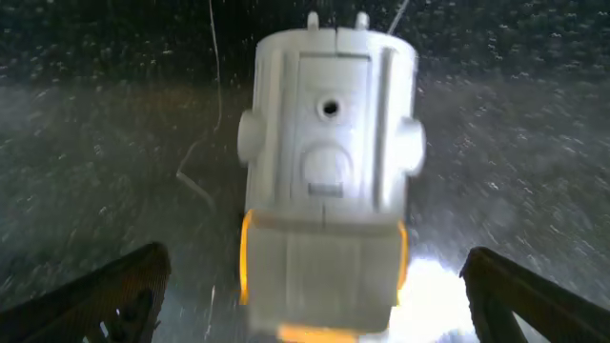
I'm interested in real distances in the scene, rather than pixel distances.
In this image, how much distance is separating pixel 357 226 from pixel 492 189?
9.6 centimetres

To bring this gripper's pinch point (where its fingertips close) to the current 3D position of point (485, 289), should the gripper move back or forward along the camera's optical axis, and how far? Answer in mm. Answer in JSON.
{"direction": "back", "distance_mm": 18}

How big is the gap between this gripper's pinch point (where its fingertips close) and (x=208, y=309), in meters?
0.075

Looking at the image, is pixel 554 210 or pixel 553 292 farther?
pixel 554 210

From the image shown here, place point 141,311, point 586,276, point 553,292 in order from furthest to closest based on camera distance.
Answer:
point 586,276, point 141,311, point 553,292

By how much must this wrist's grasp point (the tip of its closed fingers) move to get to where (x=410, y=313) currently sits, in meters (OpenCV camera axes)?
(0.051, 0.029, 0.044)

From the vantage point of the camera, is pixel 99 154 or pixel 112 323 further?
pixel 99 154

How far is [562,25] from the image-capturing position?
0.458 ft

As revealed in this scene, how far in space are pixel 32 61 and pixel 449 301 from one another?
237mm

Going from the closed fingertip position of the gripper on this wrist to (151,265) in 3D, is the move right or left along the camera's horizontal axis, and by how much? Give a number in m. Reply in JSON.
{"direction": "left", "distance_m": 0.046}

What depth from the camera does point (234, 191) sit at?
14.9 centimetres

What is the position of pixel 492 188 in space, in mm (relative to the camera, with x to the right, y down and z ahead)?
(89, 7, 141)

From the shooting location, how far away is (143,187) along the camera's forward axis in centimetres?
15.3

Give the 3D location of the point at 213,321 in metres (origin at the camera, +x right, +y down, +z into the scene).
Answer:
(-0.041, 0.072, 0.148)

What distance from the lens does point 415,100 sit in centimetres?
14.4

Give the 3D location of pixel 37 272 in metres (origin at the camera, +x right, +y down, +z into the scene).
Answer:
(-0.132, 0.051, 0.156)

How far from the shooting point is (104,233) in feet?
0.504

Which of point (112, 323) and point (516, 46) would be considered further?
point (516, 46)

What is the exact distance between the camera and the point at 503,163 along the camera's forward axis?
5.53 inches

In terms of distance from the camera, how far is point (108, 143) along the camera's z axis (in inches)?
6.09

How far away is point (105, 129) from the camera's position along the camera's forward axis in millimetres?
155

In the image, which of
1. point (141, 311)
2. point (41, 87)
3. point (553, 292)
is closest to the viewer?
point (553, 292)

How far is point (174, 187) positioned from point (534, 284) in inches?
5.58

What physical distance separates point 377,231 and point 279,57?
0.168 feet

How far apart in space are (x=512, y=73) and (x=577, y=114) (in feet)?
0.111

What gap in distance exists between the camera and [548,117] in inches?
5.49

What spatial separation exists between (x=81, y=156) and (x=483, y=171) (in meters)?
0.196
